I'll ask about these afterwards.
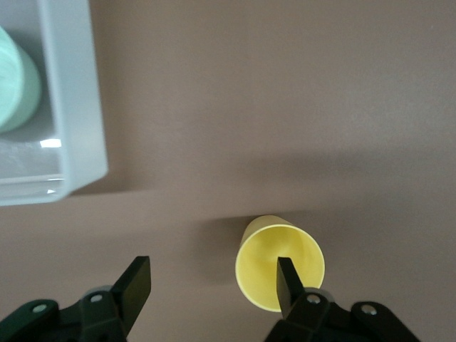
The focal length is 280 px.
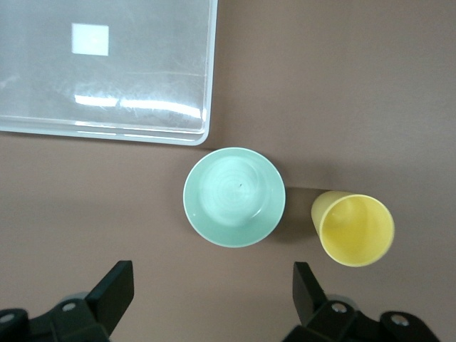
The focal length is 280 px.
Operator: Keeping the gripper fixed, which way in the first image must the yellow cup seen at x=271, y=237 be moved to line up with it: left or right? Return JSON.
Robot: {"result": "left"}
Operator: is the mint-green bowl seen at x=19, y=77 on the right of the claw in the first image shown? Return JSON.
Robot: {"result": false}
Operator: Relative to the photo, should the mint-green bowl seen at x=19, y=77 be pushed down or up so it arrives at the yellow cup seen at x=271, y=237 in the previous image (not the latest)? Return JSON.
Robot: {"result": "down"}
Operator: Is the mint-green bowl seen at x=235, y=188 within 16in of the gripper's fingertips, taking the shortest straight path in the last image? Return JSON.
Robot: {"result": true}
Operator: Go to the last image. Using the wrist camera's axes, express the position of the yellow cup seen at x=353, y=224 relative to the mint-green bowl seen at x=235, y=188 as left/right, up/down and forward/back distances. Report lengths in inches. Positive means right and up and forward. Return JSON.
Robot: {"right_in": 6.0, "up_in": -1.8, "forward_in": -0.4}
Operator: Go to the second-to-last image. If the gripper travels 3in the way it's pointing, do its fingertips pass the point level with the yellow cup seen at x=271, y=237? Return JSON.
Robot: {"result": false}
